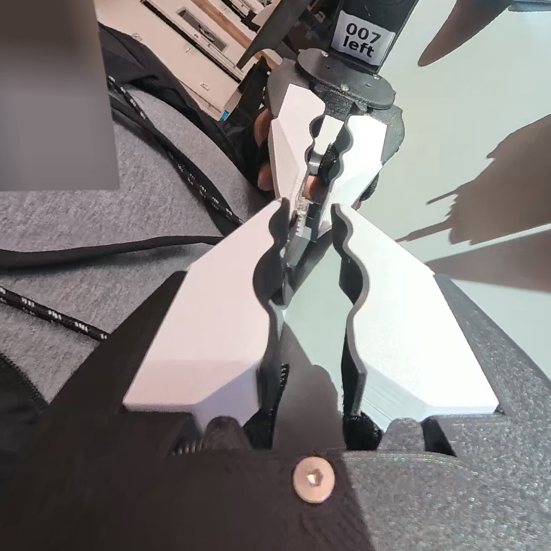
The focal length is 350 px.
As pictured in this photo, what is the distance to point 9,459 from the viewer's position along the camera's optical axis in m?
0.18

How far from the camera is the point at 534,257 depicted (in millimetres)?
137

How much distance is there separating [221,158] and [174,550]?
0.30m

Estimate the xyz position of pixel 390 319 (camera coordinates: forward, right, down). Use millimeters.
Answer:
(81, 27, 9)

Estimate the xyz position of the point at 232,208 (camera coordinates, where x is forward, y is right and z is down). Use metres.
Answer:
(0.294, -0.033, -0.059)

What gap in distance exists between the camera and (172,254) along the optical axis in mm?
249

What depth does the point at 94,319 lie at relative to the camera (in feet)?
0.69

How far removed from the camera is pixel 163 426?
0.218ft

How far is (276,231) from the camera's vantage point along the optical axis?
0.12 m

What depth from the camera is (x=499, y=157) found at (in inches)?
6.90

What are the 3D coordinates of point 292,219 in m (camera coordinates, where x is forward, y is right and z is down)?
(0.151, 0.009, -0.026)

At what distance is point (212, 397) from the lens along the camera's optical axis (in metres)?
0.07

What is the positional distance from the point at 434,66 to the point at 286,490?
0.35 metres

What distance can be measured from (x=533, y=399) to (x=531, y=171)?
0.463 feet

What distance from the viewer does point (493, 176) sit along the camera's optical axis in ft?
0.57

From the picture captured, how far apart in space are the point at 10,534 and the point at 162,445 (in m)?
0.02
